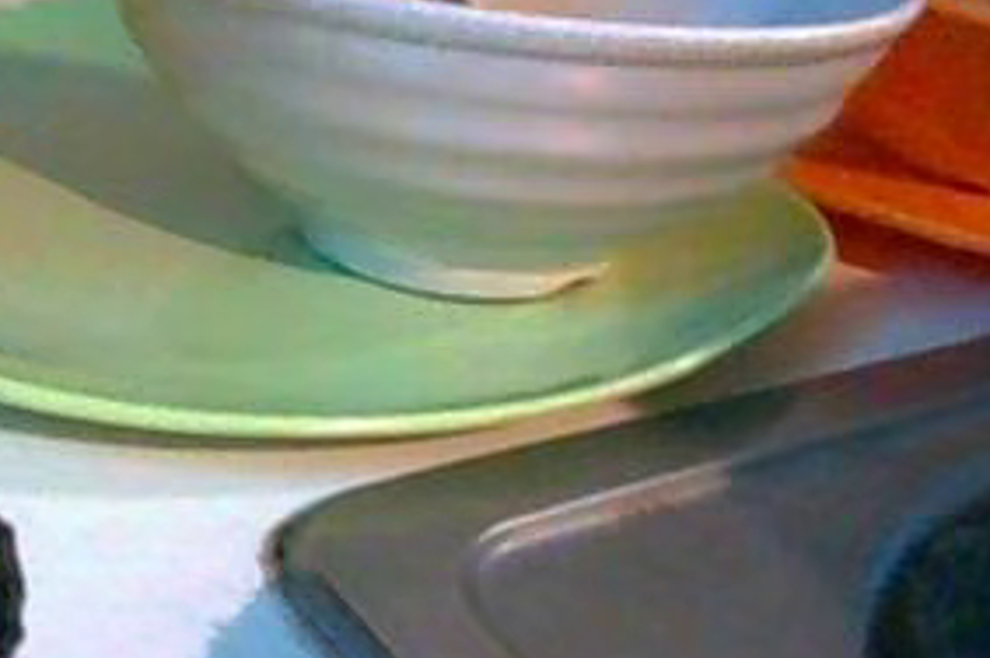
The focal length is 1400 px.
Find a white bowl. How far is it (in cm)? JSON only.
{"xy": [281, 47], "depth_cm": 21.5}
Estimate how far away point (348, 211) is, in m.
0.250
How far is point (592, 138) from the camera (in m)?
0.216
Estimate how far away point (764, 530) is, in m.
0.223
